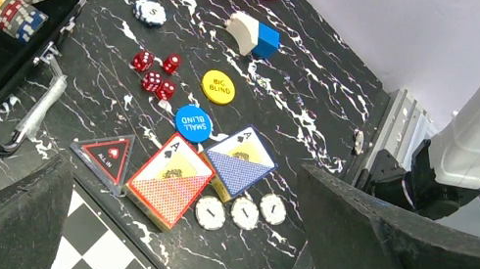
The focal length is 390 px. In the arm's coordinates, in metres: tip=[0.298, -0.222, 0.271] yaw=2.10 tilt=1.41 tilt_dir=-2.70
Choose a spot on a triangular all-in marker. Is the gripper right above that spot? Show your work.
Triangular all-in marker: pixel (105, 156)
Spot straight below the gripper: (54, 267)
Gap right in the picture ≈ 0.031 m
Gap up in the picture ≈ 0.110 m
Picture right, in the arm's axes = (cos(yaw), sin(yaw)) = (cos(2.10), sin(2.10)) = (-0.505, 0.863)
Picture up, in the arm's axes = (-sin(yaw), cos(yaw)) = (-0.863, -0.505)
Move = gap right * picture right + gap up * picture up = 0.031 * (-0.505, 0.863) + 0.110 * (-0.863, -0.505) = (-0.111, -0.029) m
New position = tip + move = (0.298, -0.222) + (-0.111, -0.029) = (0.187, -0.251) m
Distance to move = sqrt((-0.111)^2 + (-0.029)^2) = 0.115 m
Lined up (within 0.02 m)? 0.115 >= 0.02, so no
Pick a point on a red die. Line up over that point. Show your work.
Red die: pixel (142, 62)
Spot straight below the gripper: (54, 267)
Gap right in the picture ≈ 0.058 m
Gap up in the picture ≈ 0.238 m
Picture right, in the arm's axes = (cos(yaw), sin(yaw)) = (cos(2.10), sin(2.10)) = (-0.505, 0.863)
Picture up, in the arm's axes = (-sin(yaw), cos(yaw)) = (-0.863, -0.505)
Move = gap right * picture right + gap up * picture up = 0.058 * (-0.505, 0.863) + 0.238 * (-0.863, -0.505) = (-0.235, -0.070) m
New position = tip + move = (0.298, -0.222) + (-0.235, -0.070) = (0.063, -0.292) m
Distance to move = sqrt((-0.235)^2 + (-0.070)^2) = 0.245 m
Lined up before the move (within 0.02 m)? 0.245 >= 0.02, so no
